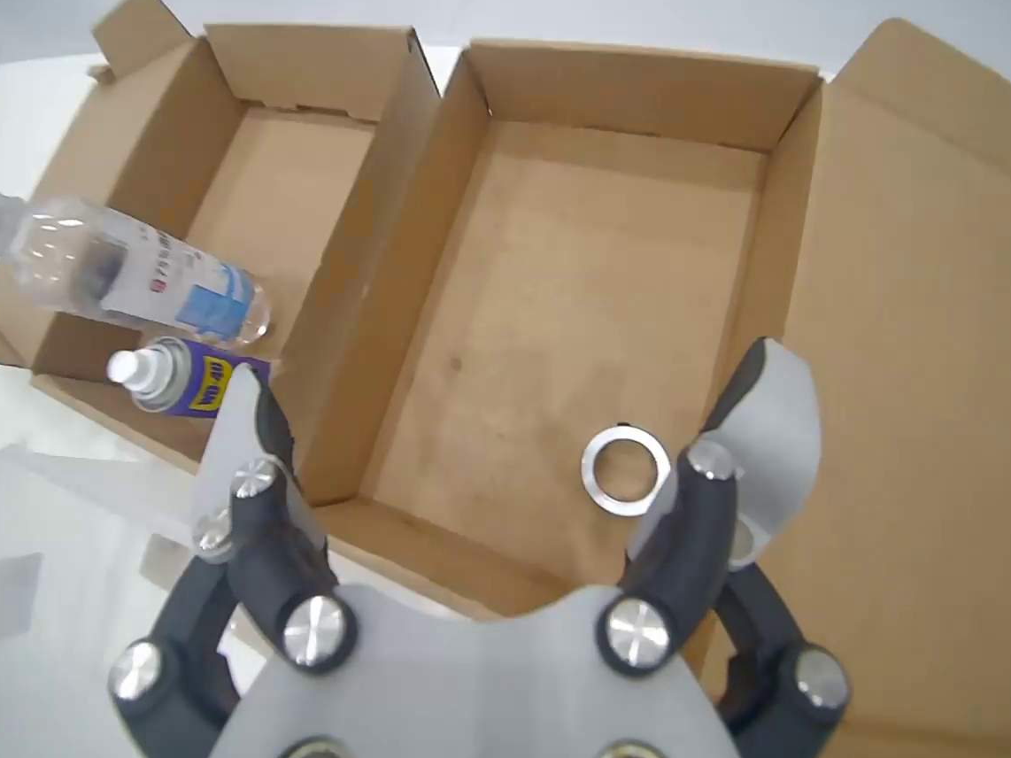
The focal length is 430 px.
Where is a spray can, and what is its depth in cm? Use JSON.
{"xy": [173, 375], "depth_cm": 22.3}
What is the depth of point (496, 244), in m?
0.30
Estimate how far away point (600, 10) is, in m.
1.34
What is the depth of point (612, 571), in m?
0.24
